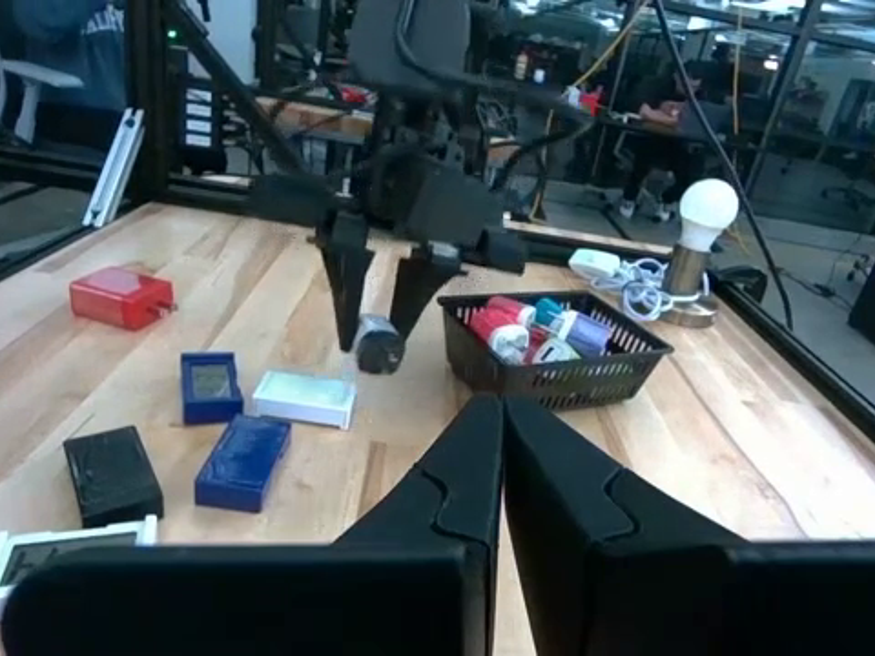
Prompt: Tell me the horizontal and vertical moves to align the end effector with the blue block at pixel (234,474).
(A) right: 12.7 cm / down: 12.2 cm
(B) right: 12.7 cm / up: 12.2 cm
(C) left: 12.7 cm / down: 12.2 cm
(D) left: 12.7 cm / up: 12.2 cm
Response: (C) left: 12.7 cm / down: 12.2 cm

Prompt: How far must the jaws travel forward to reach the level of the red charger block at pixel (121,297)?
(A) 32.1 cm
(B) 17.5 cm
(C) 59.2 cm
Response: (A) 32.1 cm

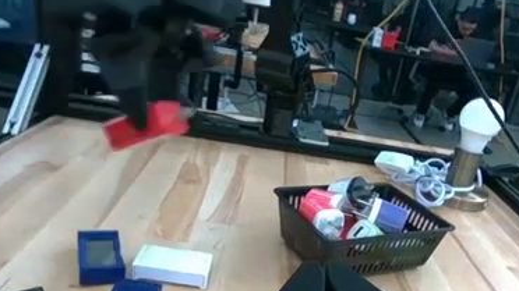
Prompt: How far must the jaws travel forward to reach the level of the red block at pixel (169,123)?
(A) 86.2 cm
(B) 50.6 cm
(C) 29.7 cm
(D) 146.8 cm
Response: (C) 29.7 cm

